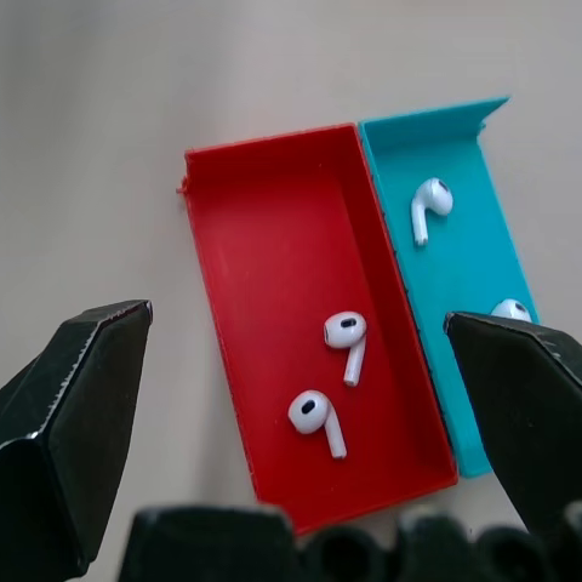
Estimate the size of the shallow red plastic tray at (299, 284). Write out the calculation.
Actual size ≈ 15.1 cm
Opposite edges: (259, 140), (364, 511)
Size in the image = √((364 - 259)² + (511 - 140)²) = 386 px
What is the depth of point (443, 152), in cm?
23.3
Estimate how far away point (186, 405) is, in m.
0.194
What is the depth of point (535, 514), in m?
0.073
